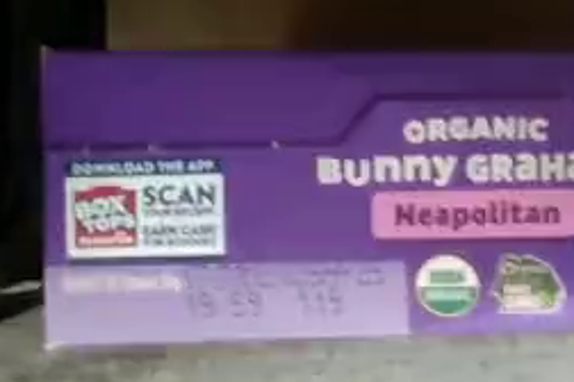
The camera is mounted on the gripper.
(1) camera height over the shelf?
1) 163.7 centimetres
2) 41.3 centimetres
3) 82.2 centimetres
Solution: 2
